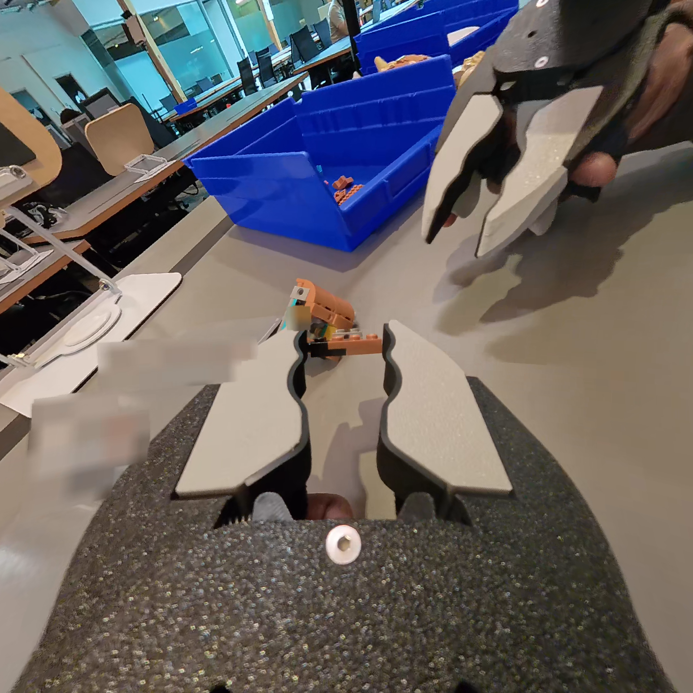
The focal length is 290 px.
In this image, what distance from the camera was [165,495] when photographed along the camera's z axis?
0.061 metres

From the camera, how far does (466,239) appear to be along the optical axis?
266 mm

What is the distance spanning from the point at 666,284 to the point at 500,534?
0.724ft

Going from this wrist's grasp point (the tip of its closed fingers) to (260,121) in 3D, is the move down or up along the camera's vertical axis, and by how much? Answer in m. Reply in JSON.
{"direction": "up", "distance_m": 0.335}

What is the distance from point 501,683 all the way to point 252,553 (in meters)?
0.038

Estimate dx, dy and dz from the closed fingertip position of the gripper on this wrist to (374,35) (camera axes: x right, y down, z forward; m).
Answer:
(0.062, -0.683, 0.503)

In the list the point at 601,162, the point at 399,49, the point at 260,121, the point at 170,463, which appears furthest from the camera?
the point at 399,49

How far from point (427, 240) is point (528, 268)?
0.287 feet

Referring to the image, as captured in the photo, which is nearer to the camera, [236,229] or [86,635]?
[86,635]

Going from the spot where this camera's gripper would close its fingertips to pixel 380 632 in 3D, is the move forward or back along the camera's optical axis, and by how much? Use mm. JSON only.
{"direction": "back", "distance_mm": 104}

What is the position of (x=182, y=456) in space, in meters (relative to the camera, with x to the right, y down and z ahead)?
(-0.039, 0.026, 0.069)

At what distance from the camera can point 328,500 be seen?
4.44 inches

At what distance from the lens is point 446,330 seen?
0.685 ft

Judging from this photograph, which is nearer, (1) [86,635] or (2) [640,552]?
(1) [86,635]

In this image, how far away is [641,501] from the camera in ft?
0.397

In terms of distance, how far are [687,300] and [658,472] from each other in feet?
0.364

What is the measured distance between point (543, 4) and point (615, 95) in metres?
0.079

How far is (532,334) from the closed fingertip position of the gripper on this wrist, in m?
0.126

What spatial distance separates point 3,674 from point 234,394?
0.699ft

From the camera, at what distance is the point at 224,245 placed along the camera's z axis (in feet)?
1.427

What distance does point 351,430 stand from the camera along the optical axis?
183mm

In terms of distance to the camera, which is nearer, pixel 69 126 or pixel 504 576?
pixel 504 576

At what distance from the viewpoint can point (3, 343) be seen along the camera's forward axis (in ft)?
4.170

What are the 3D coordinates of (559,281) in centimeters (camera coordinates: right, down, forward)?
(15.0, -4.6, 20.4)

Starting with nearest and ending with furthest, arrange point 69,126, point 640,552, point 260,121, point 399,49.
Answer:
point 640,552 < point 260,121 < point 399,49 < point 69,126

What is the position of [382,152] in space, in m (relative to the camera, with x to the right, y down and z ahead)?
(0.051, -0.277, 0.416)

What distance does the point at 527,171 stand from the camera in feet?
0.519
